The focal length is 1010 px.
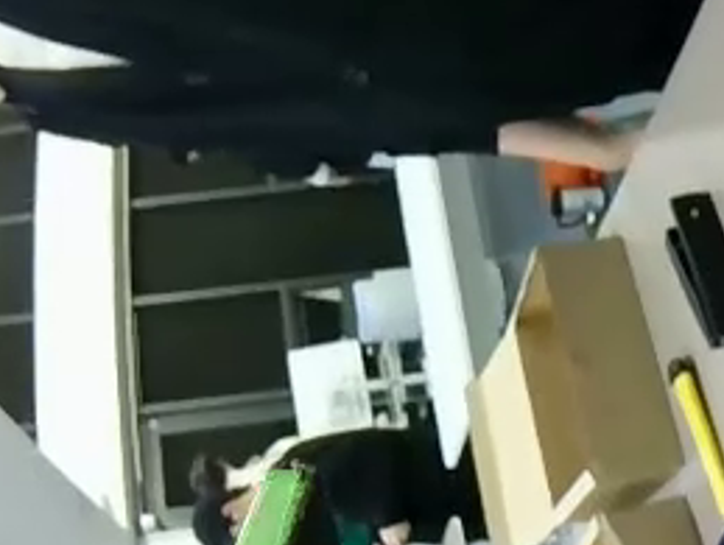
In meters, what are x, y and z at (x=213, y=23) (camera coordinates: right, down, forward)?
(-0.120, -0.192, 0.779)

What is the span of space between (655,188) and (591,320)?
5.69 inches

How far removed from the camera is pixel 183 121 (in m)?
0.899

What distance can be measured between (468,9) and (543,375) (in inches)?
18.29

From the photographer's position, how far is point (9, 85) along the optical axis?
34.59 inches

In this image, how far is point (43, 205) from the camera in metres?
6.810

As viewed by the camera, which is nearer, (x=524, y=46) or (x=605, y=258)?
(x=524, y=46)

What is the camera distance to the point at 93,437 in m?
6.182

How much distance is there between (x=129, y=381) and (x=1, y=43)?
5.847 metres

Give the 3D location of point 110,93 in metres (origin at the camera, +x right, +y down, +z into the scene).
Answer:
(-0.225, -0.153, 0.873)

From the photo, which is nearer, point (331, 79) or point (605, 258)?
point (331, 79)

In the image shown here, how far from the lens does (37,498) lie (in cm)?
468.7

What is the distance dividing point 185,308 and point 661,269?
6.043 meters

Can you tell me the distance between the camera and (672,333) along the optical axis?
0.856 meters

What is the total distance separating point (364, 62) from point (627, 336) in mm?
348

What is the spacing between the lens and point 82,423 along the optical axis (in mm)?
6206

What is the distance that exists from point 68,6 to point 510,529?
2.479 feet

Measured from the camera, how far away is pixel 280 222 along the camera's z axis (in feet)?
22.996

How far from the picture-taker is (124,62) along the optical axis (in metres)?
0.846

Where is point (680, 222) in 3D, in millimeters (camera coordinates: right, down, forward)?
(237, -37, 733)
